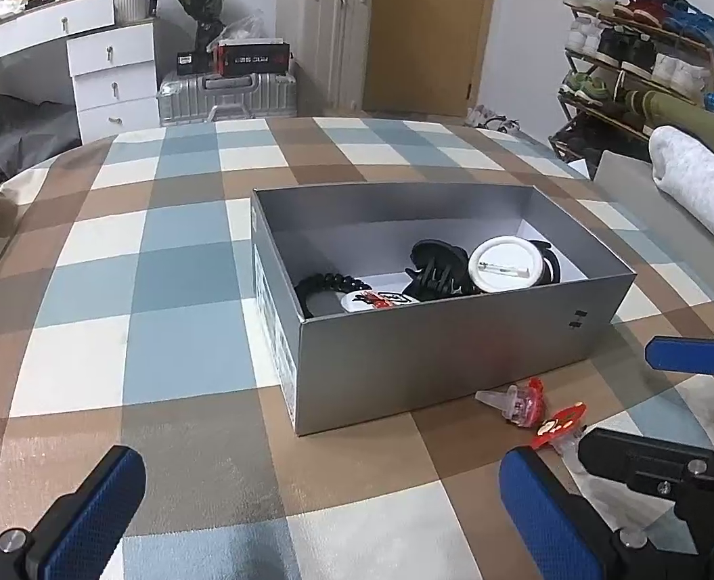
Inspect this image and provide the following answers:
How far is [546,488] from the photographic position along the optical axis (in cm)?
8.4

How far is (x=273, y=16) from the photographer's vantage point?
162.3cm

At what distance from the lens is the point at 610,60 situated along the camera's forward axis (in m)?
1.120

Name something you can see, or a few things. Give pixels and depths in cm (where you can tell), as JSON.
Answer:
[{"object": "checked cloth", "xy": [159, 276], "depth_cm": 23.3}, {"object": "grey open box", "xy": [449, 344], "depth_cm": 15.8}, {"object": "white desk", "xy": [71, 47], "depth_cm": 106.1}, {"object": "shoe rack", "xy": [639, 53]}, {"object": "black coil band", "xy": [324, 282]}, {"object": "rings", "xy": [526, 405]}]

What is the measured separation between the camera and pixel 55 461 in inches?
5.11

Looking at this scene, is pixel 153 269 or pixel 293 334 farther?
pixel 153 269

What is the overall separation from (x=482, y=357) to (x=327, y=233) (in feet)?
0.337

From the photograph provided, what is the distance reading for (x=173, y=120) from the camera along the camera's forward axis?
121.7 cm

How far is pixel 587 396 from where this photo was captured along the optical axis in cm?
20.0

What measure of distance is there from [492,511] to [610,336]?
165mm

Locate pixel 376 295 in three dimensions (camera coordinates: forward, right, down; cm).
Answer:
(20.8, 1.0, 0.3)

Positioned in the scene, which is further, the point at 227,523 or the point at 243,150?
the point at 243,150

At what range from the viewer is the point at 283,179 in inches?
14.01

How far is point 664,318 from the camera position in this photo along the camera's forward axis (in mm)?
275

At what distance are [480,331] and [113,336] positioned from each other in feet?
0.585

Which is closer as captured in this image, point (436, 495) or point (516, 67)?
point (436, 495)

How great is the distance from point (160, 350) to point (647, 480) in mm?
213

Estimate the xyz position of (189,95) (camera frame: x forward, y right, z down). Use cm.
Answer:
(119.0, -53.2, -65.8)
